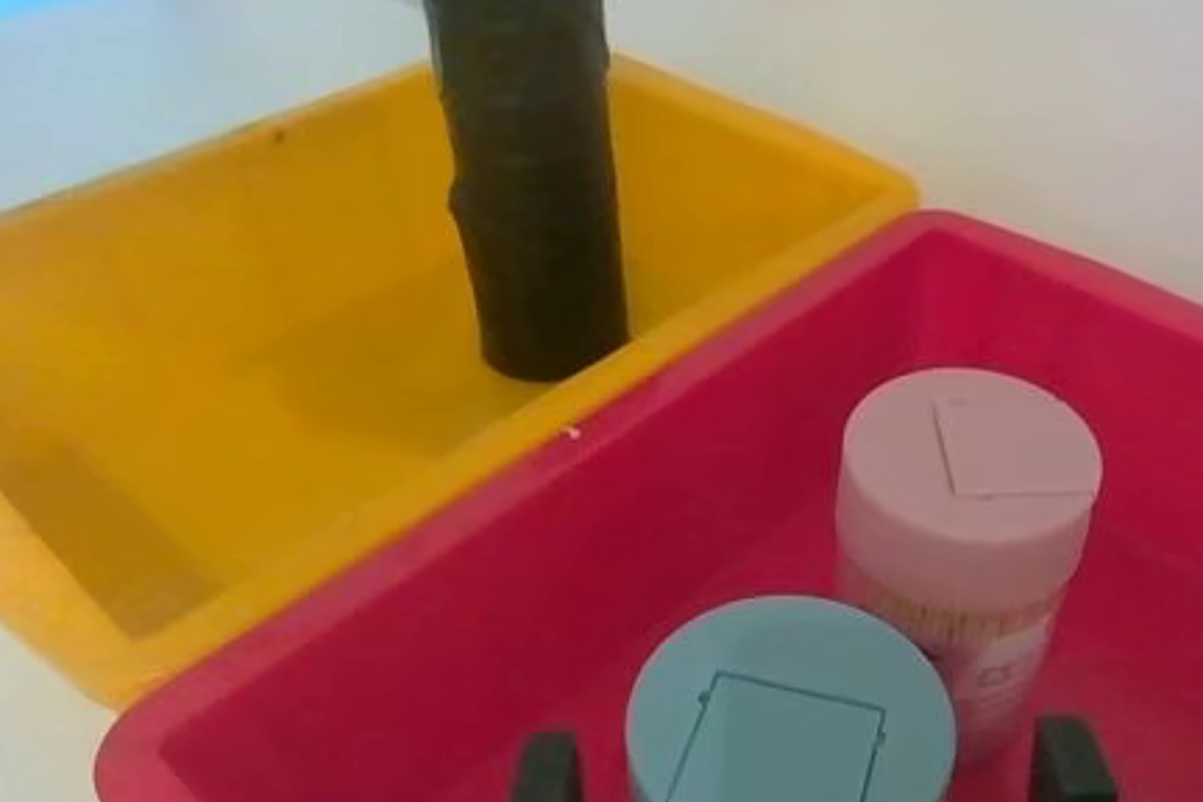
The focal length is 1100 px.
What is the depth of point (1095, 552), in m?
0.306
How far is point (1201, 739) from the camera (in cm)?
26.3
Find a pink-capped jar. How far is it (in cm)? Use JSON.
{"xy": [967, 483], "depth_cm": 20.6}
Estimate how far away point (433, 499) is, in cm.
22.0
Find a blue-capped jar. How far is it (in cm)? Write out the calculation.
Pixel: (789, 730)
Edge pixels: (633, 796), (947, 781)
Size in the image = √((947 - 633)² + (796 - 781)²) = 314 px
Real size ≈ 4.6 cm
Distance from the camera = focal length × real size / size in the image = 1100 × 4.6 / 314 = 16.1 cm
